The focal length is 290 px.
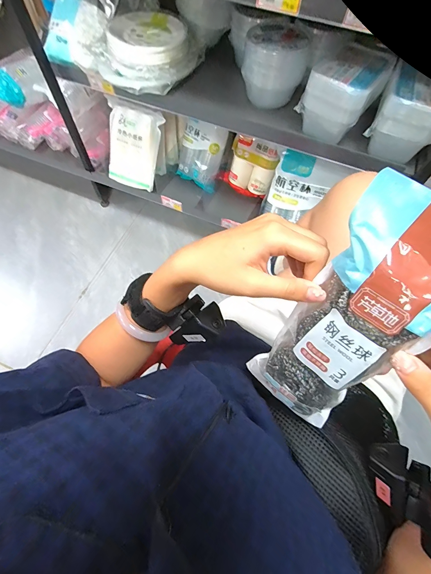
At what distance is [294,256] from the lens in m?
0.214

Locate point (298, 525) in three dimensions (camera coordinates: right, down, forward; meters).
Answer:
(0.058, 0.169, 0.204)

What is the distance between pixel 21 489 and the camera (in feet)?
0.474

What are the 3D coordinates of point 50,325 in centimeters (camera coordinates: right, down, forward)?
(-51.1, 11.8, 88.9)

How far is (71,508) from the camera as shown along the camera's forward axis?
0.471 feet

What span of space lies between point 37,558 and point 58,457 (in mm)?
46

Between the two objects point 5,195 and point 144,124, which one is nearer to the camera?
point 144,124

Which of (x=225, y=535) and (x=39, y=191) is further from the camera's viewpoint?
(x=39, y=191)

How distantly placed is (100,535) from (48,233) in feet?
3.566

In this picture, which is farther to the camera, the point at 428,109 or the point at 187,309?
the point at 428,109

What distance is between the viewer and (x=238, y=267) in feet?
0.717

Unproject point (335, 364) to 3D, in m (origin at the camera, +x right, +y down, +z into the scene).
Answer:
(0.091, 0.059, 0.219)

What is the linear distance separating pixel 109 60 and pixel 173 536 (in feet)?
2.802

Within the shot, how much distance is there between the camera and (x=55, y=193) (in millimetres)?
1108

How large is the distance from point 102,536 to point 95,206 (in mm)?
1099

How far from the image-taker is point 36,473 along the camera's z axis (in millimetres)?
153

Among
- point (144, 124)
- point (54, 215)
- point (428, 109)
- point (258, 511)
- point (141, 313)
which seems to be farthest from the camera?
point (54, 215)

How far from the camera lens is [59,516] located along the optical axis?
13.9 cm

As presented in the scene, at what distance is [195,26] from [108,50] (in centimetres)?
21.5

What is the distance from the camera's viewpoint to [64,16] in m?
0.687

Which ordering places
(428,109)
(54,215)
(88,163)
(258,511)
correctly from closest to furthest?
(258,511) → (428,109) → (88,163) → (54,215)

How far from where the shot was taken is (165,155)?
916mm
